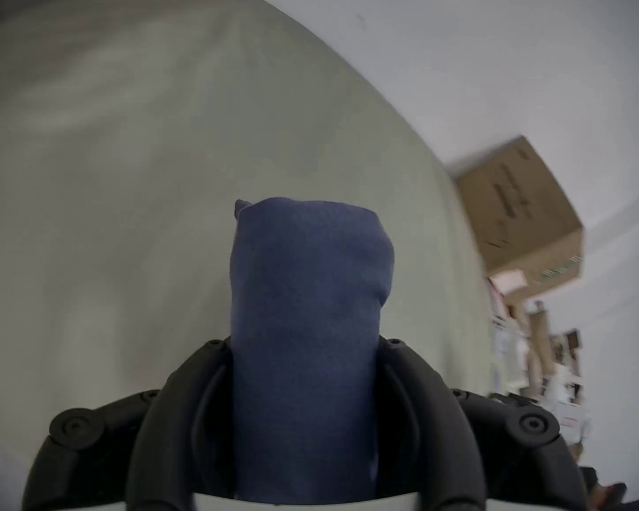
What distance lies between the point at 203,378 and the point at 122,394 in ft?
0.357

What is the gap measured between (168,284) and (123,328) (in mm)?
48

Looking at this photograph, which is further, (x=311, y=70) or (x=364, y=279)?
(x=311, y=70)

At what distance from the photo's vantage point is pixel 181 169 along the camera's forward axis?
19.7 centimetres

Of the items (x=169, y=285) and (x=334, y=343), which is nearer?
(x=334, y=343)

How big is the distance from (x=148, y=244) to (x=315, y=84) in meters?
0.487

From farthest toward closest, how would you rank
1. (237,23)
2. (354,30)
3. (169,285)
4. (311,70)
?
1. (354,30)
2. (311,70)
3. (237,23)
4. (169,285)

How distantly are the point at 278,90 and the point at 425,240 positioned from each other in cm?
40.4

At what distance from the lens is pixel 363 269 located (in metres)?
0.098

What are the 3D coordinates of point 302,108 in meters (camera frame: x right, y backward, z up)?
(-0.027, -0.377, 0.250)

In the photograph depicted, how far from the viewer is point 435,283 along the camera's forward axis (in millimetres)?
450

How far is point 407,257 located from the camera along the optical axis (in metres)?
0.413

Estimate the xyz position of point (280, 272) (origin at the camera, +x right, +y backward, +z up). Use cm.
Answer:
(-1.4, -9.0, -0.6)

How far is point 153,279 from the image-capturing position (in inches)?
6.13

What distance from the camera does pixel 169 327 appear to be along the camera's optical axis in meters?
0.153

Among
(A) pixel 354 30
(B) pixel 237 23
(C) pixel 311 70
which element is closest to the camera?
(B) pixel 237 23

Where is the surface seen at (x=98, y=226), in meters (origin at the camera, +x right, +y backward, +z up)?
(-0.162, -0.136, 0.017)

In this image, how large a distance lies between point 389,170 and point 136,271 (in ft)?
1.633

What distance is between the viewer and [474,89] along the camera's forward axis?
80.0cm

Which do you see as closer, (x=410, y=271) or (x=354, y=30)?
(x=410, y=271)

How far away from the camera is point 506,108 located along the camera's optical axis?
32.66 inches

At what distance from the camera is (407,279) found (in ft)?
1.257

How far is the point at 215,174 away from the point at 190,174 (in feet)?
0.085
